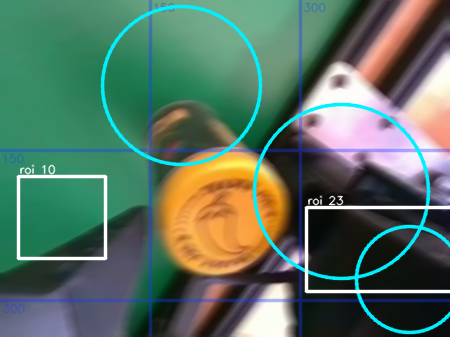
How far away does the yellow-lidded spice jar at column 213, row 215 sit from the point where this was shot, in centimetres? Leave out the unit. 12.2
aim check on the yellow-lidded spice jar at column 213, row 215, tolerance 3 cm yes
